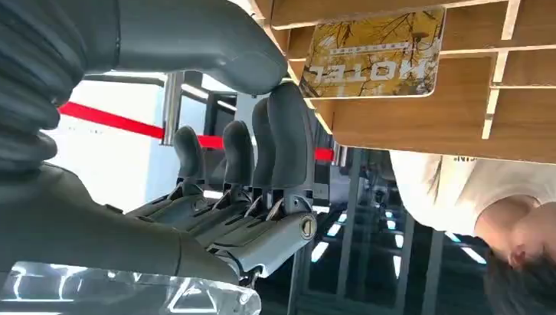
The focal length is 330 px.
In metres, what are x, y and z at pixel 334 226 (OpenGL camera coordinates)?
(0.600, -0.737, -3.520)

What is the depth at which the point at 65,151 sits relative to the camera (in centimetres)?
317.7

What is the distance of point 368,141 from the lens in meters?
0.227

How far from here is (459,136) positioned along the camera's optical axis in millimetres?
200

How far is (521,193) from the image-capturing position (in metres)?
0.687

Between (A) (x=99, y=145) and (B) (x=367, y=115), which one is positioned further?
(A) (x=99, y=145)

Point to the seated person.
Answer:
(523, 213)

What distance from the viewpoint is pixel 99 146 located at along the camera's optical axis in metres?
3.187

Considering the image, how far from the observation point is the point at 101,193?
3.133 m

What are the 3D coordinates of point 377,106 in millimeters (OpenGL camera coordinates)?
(68, 35, -226)

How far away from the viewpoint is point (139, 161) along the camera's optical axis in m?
3.178

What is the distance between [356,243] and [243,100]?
2703 mm

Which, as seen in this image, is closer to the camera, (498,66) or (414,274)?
(498,66)

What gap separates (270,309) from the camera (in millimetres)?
3508

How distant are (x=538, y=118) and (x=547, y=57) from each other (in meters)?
0.053

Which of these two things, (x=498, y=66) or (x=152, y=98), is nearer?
(x=498, y=66)

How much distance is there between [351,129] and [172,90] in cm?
132.4

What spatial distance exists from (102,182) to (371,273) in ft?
9.160
